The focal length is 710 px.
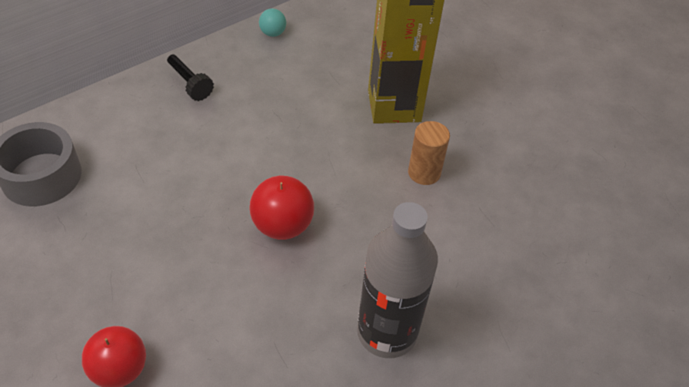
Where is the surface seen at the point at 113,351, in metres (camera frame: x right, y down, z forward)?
(-0.228, 0.156, 0.702)

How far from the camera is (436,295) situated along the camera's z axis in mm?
825

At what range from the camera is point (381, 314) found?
704 mm

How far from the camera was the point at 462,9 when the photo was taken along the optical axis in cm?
116.5

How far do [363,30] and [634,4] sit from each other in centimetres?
46.9

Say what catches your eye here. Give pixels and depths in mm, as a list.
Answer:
- bolt (194,83): 975 mm
- cylinder (428,152): 877 mm
- bottle (397,283): 655 mm

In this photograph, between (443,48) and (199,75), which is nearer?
(199,75)

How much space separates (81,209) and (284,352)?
319 mm

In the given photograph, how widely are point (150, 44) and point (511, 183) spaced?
80.3 cm

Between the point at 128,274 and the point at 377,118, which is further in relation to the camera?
the point at 377,118

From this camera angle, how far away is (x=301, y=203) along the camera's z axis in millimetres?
822

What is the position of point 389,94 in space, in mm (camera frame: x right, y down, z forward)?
(60, -132, 950)

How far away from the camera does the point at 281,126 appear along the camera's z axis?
981mm

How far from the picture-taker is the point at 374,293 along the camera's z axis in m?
0.69

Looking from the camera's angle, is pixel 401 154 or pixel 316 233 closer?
pixel 316 233

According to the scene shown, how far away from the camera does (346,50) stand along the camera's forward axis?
108.7cm

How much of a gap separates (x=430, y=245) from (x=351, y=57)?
0.49 m

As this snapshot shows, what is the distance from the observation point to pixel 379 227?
881 millimetres
